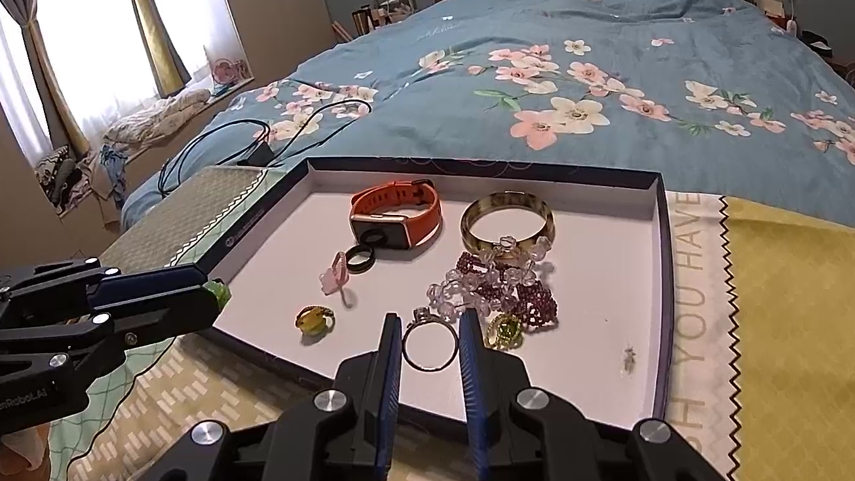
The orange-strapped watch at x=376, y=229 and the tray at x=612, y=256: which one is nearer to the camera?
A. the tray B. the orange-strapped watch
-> A.
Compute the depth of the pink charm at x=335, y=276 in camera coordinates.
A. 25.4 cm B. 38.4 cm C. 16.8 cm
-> A.
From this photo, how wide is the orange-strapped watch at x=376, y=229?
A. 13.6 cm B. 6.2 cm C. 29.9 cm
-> B.
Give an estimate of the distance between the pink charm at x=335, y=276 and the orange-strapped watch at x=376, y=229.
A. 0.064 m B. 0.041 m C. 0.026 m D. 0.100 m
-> B.
